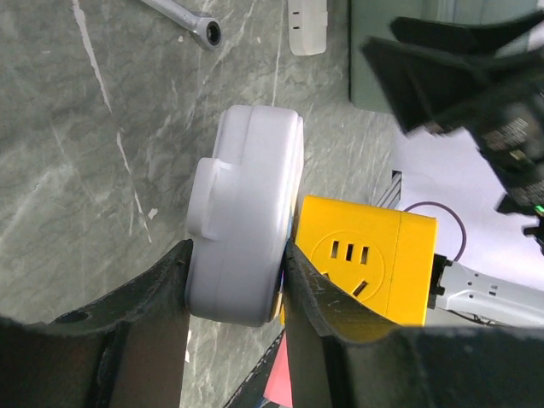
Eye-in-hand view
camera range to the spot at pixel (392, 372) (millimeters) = 38
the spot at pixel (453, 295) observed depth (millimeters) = 538
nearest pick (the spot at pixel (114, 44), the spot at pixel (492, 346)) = spot at pixel (492, 346)
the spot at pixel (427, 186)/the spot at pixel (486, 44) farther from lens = spot at pixel (427, 186)
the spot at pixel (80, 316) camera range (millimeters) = 74
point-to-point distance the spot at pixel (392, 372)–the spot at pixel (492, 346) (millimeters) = 10
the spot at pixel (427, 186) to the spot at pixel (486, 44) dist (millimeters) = 550
